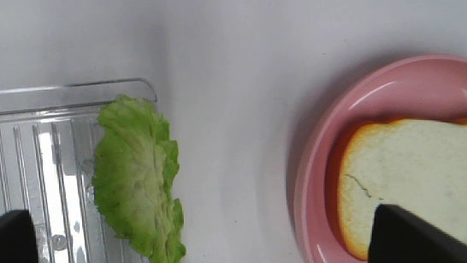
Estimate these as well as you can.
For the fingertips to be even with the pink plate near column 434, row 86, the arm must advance 197 millimetres.
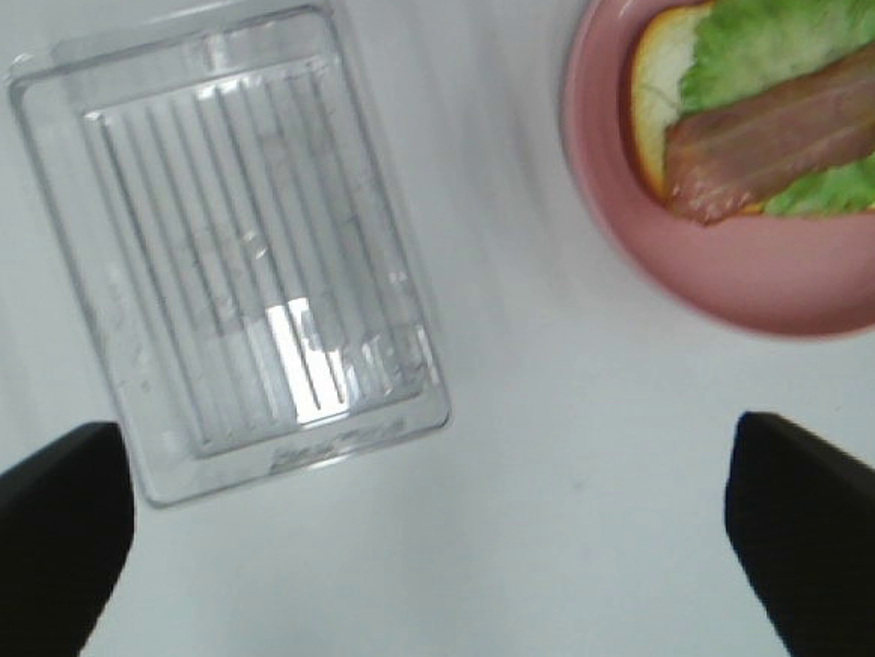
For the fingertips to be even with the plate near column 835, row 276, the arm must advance 232 millimetres.
